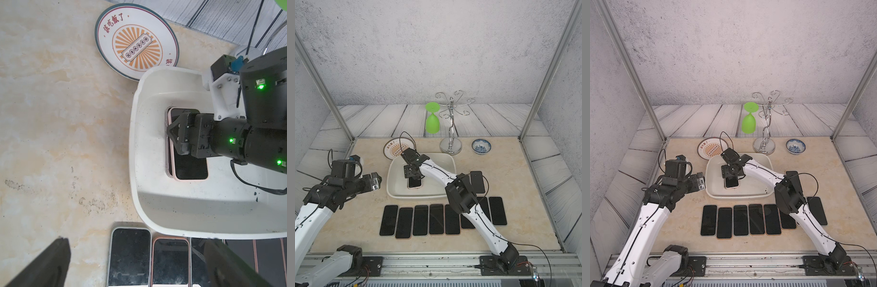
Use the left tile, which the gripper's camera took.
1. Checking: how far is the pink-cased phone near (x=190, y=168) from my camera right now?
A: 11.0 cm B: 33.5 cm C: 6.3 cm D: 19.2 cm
B
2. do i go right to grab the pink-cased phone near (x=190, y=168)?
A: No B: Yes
B
